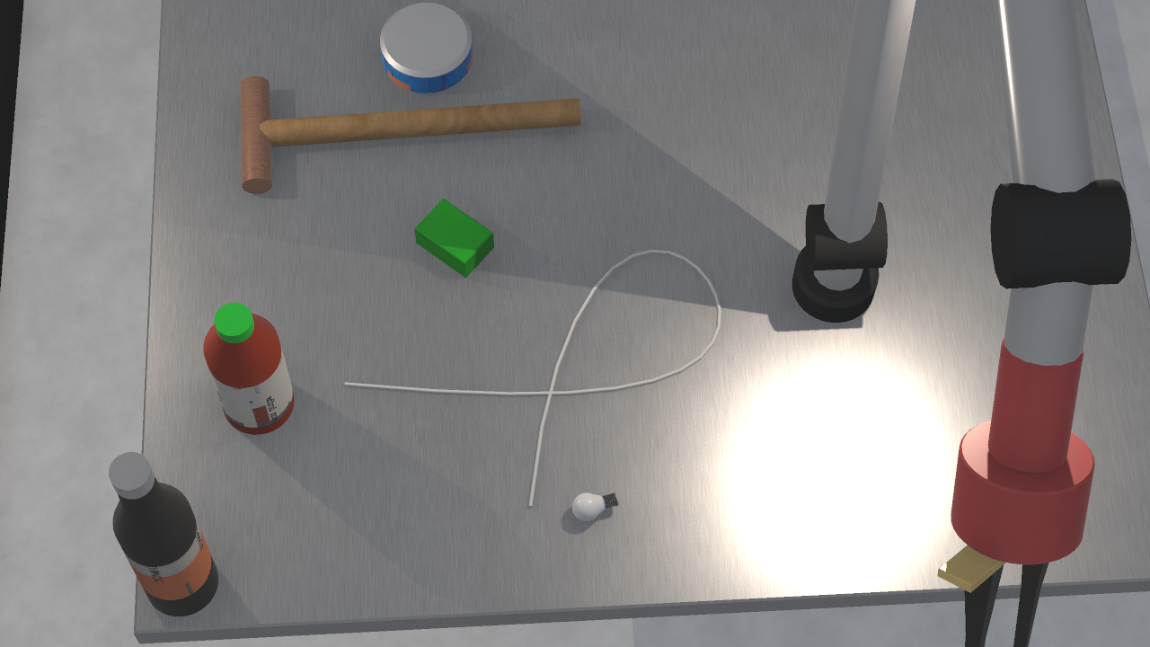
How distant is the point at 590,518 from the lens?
168.7 centimetres

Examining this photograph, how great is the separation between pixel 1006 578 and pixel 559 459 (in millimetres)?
384

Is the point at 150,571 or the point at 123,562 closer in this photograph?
the point at 150,571

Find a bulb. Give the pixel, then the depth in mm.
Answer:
(592,505), 1683 mm

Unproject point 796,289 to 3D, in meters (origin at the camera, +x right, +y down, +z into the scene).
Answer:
(0.194, -0.029, 1.781)

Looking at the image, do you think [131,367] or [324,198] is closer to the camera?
[324,198]

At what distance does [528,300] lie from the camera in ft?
5.889

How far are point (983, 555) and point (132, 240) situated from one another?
65.10 inches

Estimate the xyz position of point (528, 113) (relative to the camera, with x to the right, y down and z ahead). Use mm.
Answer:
(-42, -191, 1856)

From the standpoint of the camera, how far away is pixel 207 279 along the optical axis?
70.95 inches

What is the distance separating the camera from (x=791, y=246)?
71.73 inches

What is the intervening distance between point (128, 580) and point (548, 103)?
2.886ft

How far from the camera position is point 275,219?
1831 mm

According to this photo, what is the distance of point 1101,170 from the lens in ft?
6.106

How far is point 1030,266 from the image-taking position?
1062mm

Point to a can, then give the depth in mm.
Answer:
(426, 48), 1875 mm

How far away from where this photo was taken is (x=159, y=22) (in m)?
2.748

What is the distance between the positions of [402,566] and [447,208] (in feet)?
1.078

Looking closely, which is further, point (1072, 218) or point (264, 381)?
point (264, 381)
